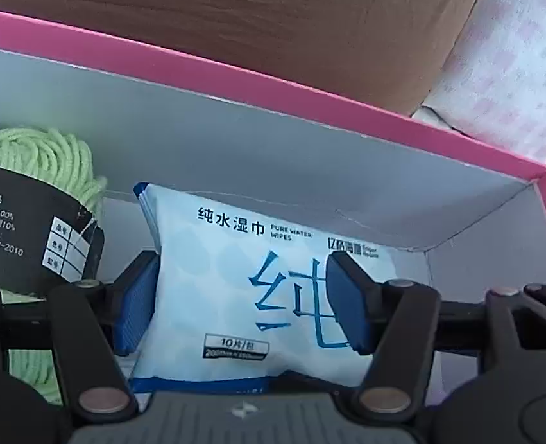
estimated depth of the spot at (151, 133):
18.0 cm
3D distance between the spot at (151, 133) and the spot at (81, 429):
14.1 cm
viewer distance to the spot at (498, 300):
9.5 cm
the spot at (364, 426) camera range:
6.2 cm
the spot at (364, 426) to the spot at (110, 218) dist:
18.8 cm
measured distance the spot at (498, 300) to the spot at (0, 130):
17.3 cm
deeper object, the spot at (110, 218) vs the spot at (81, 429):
The spot at (110, 218)
